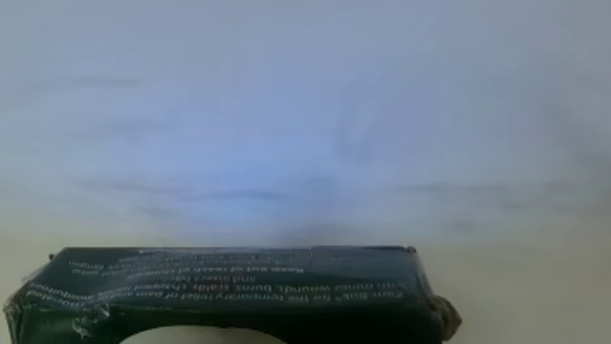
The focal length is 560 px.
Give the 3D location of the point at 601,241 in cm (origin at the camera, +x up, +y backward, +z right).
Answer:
(-2.6, -21.9, 10.5)

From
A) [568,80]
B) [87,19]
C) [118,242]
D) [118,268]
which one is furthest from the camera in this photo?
[118,242]

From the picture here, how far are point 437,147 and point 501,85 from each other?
1.04 inches

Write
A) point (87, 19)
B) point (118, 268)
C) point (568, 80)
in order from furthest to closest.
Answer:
point (568, 80)
point (87, 19)
point (118, 268)

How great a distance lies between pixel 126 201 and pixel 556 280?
166 millimetres

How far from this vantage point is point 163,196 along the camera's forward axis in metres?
0.198

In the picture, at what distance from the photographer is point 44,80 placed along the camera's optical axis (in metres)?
0.171

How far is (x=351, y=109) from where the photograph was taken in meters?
0.185

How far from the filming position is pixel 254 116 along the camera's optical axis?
0.602ft

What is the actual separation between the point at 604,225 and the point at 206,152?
144mm

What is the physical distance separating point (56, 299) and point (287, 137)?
123mm

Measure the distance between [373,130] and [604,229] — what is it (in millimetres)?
94

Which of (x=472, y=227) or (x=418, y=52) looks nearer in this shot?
(x=418, y=52)

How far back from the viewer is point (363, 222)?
0.683ft

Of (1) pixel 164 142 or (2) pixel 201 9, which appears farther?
(1) pixel 164 142

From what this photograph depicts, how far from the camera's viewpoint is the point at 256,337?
0.072m

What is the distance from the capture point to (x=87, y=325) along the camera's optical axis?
0.070 metres

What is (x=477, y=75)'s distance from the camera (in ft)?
0.598

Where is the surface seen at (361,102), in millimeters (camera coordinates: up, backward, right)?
(21, -184, 17)

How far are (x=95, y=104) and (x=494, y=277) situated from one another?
0.162 m

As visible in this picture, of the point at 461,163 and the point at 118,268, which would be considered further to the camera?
the point at 461,163

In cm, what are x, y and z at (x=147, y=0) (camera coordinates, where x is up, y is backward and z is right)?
(5.0, -16.2, -4.6)

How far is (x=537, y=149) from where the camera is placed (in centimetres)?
19.7
